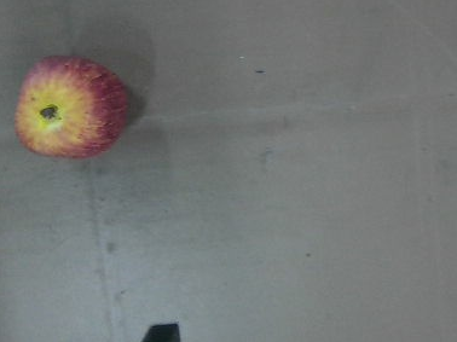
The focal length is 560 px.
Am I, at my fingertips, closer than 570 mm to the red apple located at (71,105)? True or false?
true

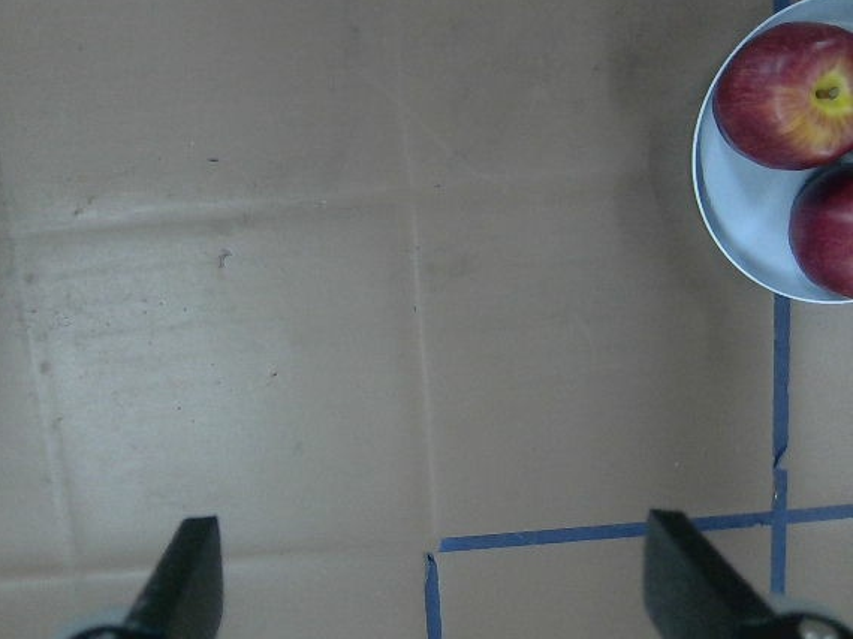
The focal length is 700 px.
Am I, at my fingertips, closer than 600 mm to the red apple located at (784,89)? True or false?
true

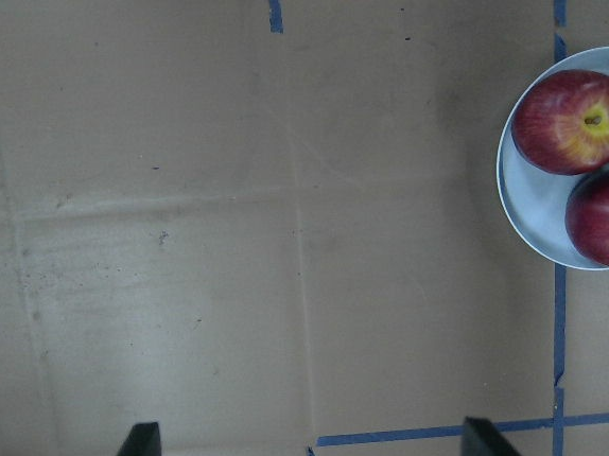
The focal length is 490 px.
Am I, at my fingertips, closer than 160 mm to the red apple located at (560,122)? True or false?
false

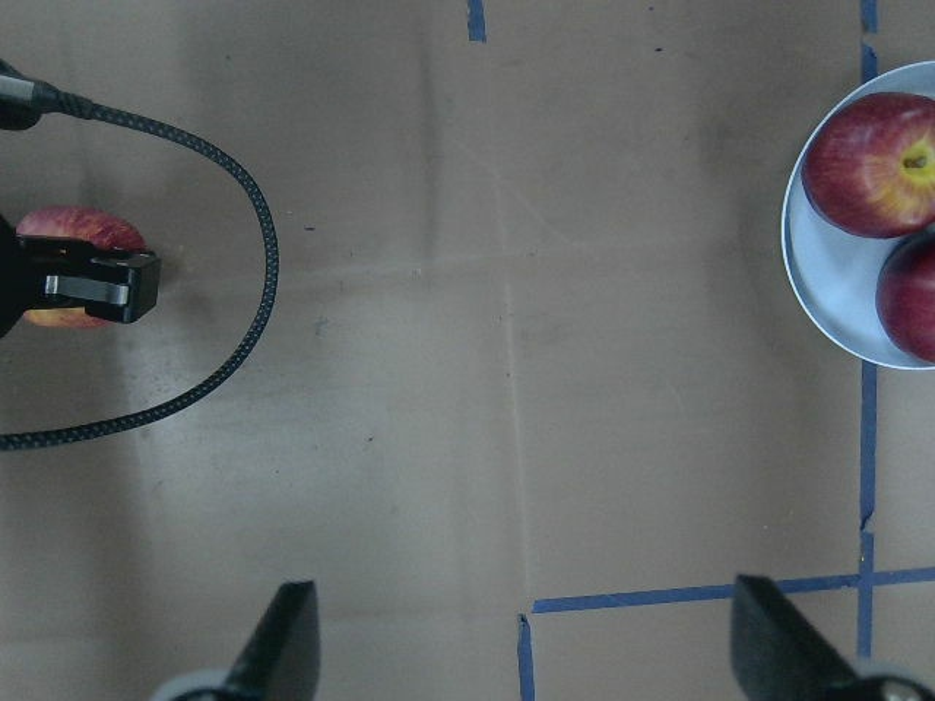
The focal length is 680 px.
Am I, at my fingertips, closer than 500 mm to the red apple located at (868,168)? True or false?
true

